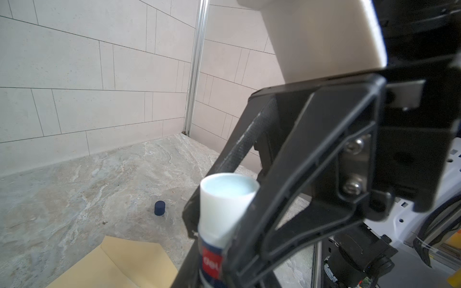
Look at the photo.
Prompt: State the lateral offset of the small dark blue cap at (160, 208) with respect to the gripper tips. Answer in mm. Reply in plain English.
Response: 153 mm left, more or less.

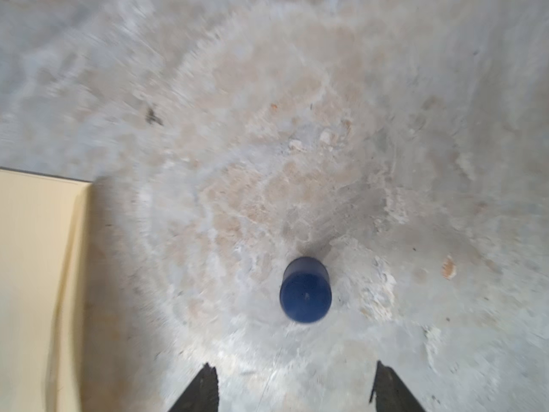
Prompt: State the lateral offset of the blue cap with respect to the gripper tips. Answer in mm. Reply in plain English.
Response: 6 mm right, more or less.

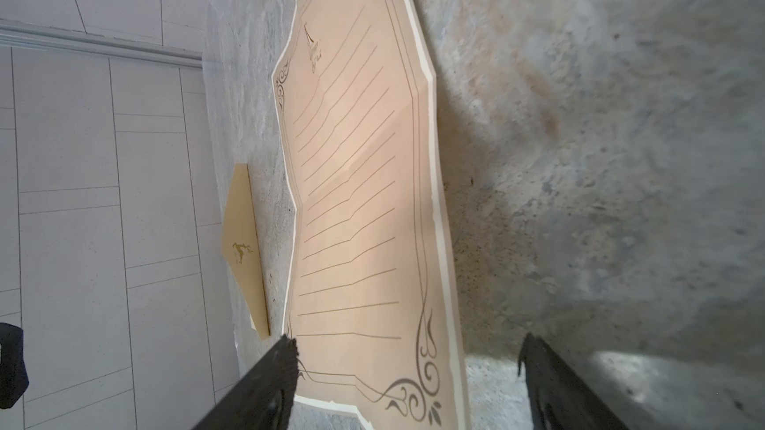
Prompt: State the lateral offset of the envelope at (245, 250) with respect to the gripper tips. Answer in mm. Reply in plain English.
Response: 210 mm left, more or less.

